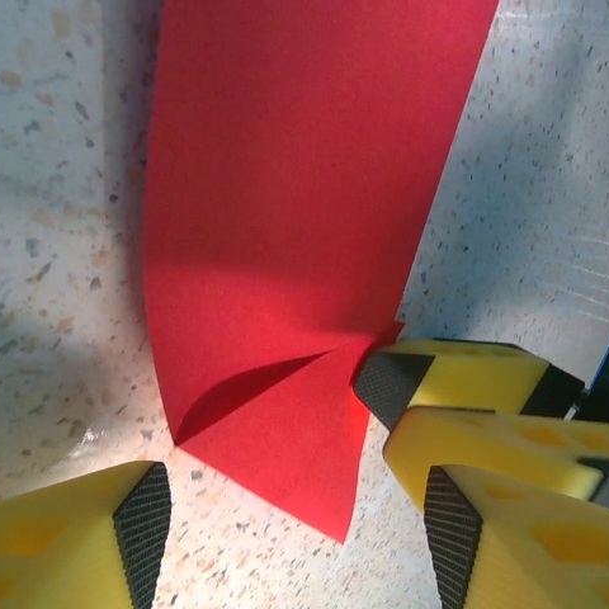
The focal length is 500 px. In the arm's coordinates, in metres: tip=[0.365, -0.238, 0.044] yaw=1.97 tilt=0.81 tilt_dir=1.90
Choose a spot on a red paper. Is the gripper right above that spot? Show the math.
Red paper: pixel (306, 117)
Spot straight below the gripper: (195, 406)
Error right in the picture ≈ 0.033 m
Error up in the picture ≈ 0.059 m
Picture right, in the arm's axes = (cos(yaw), sin(yaw)) = (cos(1.97), sin(1.97)) = (-0.389, 0.921)
Picture up, in the arm's axes = (-sin(yaw), cos(yaw)) = (-0.921, -0.389)
Move = error right * picture right + error up * picture up = 0.033 * (-0.389, 0.921) + 0.059 * (-0.921, -0.389) = (-0.067, 0.007) m
Goal = tip + move = (0.365, -0.238) + (-0.067, 0.007) = (0.298, -0.231) m
Distance to move = sqrt((-0.067)^2 + 0.007^2) = 0.067 m
Lined up (within 0.02 m)? 0.067 >= 0.02, so no
